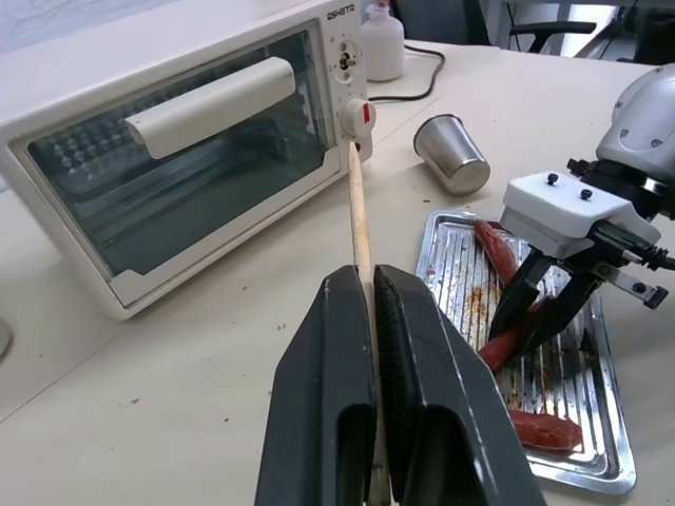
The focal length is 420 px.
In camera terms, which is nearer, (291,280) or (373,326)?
(373,326)

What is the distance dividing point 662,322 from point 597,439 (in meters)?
0.115

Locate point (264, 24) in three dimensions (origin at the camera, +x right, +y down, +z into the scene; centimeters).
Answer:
(-5.0, -17.5, 31.0)

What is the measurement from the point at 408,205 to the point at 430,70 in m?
0.408

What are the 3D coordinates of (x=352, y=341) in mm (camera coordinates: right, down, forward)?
(4, 14, 68)

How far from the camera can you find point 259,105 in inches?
12.09

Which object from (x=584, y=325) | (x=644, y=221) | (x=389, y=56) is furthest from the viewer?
(x=389, y=56)

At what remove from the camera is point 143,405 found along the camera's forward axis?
0.300 m

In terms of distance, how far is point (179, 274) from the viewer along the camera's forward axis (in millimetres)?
353

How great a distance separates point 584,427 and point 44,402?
37.5 centimetres

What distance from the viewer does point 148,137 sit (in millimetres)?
265

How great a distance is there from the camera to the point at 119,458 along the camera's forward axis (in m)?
0.272

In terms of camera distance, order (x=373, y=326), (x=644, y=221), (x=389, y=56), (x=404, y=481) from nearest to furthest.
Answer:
(x=404, y=481) < (x=373, y=326) < (x=644, y=221) < (x=389, y=56)

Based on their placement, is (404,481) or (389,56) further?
(389,56)

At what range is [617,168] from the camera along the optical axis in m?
0.248

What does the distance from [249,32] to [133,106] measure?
10.2 centimetres

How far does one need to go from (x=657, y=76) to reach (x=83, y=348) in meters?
0.458

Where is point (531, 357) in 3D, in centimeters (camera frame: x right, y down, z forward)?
(13.8, 7.0, 28.2)

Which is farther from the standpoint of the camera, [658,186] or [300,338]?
[658,186]

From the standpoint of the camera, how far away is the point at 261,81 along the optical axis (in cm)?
29.7

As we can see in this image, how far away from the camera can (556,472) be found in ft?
0.749

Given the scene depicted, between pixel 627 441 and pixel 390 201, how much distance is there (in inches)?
11.48

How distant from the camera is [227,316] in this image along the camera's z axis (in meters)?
0.353
